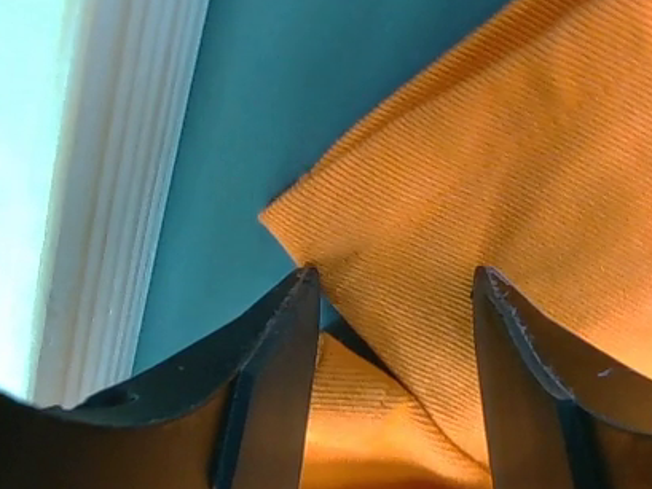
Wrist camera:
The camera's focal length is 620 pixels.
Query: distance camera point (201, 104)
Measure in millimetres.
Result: ~145mm
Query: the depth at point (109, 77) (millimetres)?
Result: ~107mm
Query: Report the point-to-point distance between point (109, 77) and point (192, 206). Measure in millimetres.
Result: ~51mm
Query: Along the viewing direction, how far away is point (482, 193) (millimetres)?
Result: ~138mm
